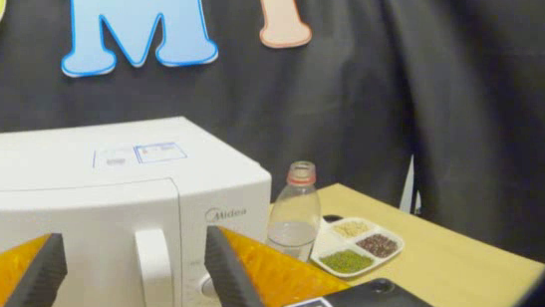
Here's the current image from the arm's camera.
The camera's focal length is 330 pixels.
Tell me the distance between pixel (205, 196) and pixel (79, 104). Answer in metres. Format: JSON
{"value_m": 0.496}
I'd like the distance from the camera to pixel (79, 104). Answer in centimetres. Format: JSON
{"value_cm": 55.8}
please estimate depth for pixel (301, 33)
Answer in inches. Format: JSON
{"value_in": 32.8}
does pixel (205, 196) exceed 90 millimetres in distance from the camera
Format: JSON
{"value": true}
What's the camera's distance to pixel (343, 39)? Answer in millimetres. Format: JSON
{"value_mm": 916}
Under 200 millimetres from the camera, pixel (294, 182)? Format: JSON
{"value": false}
